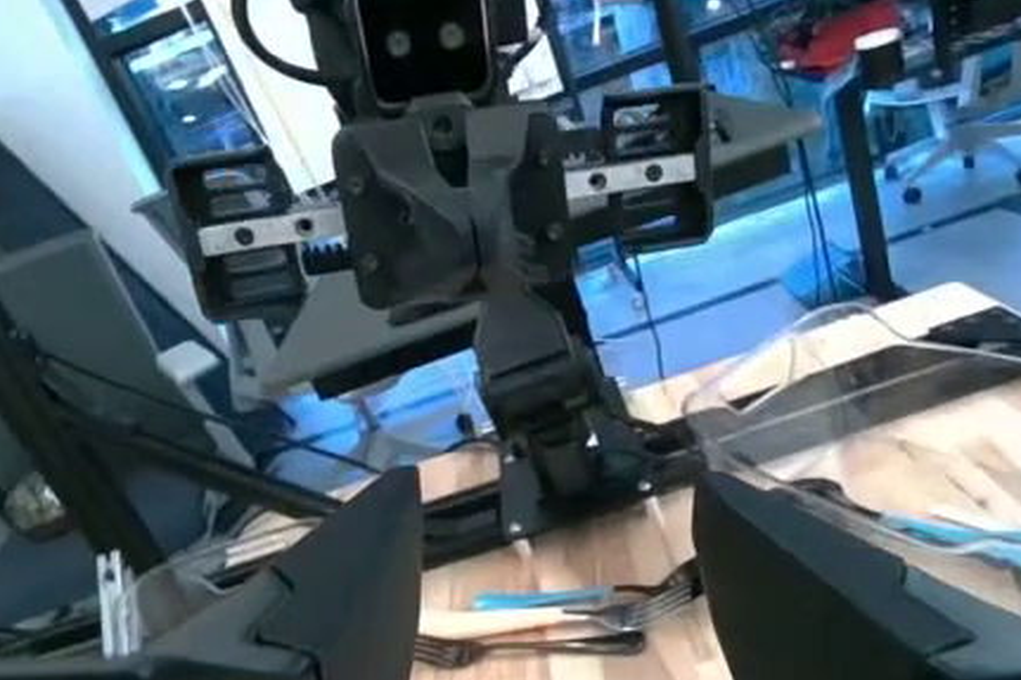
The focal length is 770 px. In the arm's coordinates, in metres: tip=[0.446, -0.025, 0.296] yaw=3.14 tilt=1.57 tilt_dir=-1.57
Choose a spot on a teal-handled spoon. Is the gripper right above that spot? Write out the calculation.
Teal-handled spoon: pixel (1000, 550)
Spot straight below the gripper: below the image
Offset right in the image: about 0.191 m
Offset up in the image: about 0.268 m
Image right, in the arm's axes = (cos(yaw), sin(yaw)) = (cos(3.14), sin(3.14)) = (-1.000, 0.002)
Image up, in the arm's axes = (-sin(yaw), cos(yaw)) = (-0.002, -1.000)
Move = offset right * image right + offset up * image up = 0.191 * (-1.000, 0.002) + 0.268 * (-0.002, -1.000) = (-0.192, -0.268) m
Goal = tip + move = (0.446, -0.025) + (-0.192, -0.268) = (0.254, -0.293) m
Distance to move = sqrt((-0.192)^2 + (-0.268)^2) = 0.330 m
Lined up (within 0.02 m)? 0.330 >= 0.02, so no
